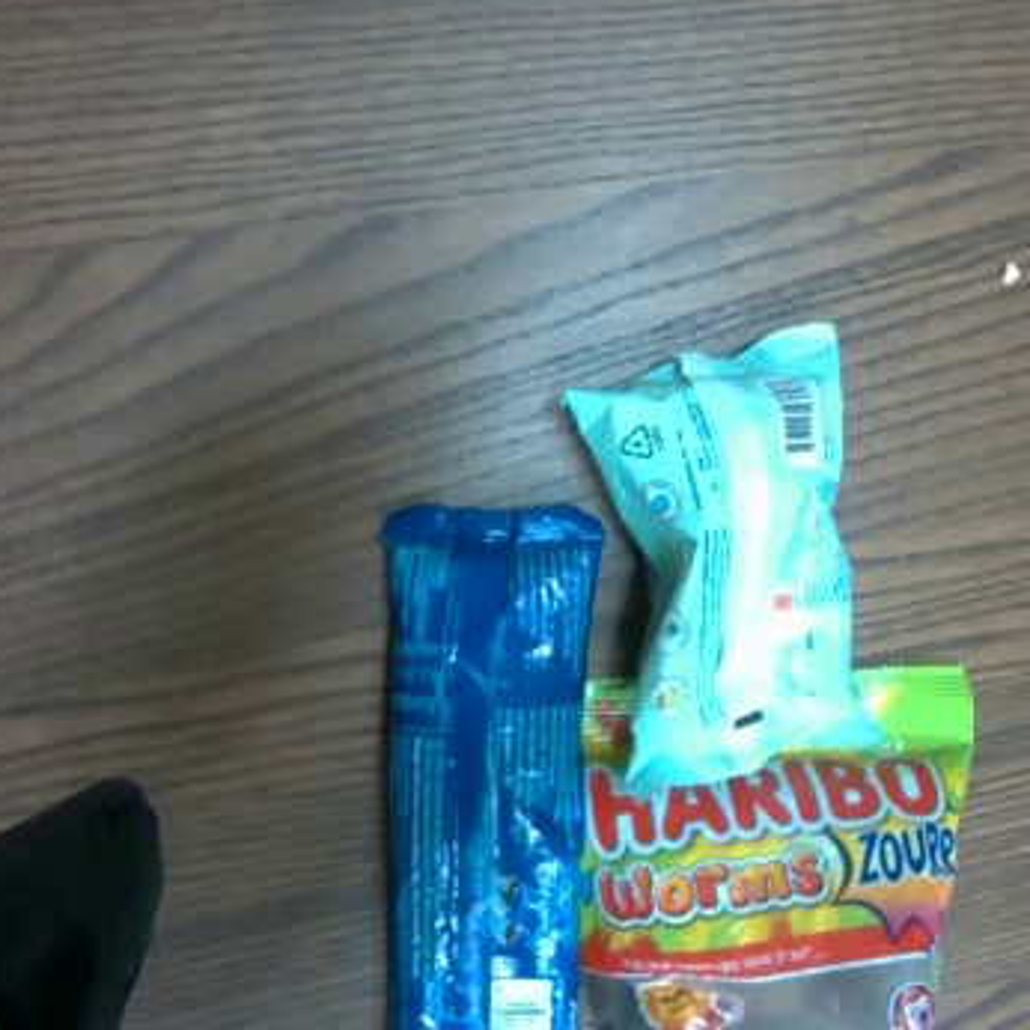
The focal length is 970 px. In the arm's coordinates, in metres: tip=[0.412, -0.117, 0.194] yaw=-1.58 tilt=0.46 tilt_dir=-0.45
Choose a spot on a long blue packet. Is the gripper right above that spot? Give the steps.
Long blue packet: at (492, 567)
Spot straight below the gripper: (519, 587)
Error right in the image ≈ -0.007 m
Error up in the image ≈ 0.005 m
Image right, in the arm's axes = (cos(yaw), sin(yaw)) = (cos(-1.58), sin(-1.58)) = (-0.009, -1.000)
Image up, in the arm's axes = (-sin(yaw), cos(yaw)) = (1.000, -0.009)
Move = error right × image right + error up × image up = -0.007 × (-0.009, -1.000) + 0.005 × (1.000, -0.009) = (0.005, 0.007) m
Target = tip + move = (0.412, -0.117) + (0.005, 0.007) = (0.417, -0.110) m
Distance to move = √(0.005² + 0.007²) = 0.009 m
Lined up (within 0.02 m)? 0.009 < 0.02, so yes
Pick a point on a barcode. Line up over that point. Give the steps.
Barcode: at (799, 391)
Spot straight below the gripper: (519, 587)
Error right in the image ≈ 0.078 m
Error up in the image ≈ 0.056 m
Image right, in the arm's axes = (cos(yaw), sin(yaw)) = (cos(-1.58), sin(-1.58)) = (-0.009, -1.000)
Image up, in the arm's axes = (-sin(yaw), cos(yaw)) = (1.000, -0.009)
Move = error right × image right + error up × image up = 0.078 × (-0.009, -1.000) + 0.056 × (1.000, -0.009) = (0.055, -0.079) m
Target = tip + move = (0.412, -0.117) + (0.055, -0.079) = (0.467, -0.196) m
Distance to move = √(0.055² + (-0.079)²) = 0.096 m
Lined up already (within 0.02 m)? 0.096 ≥ 0.02, so no
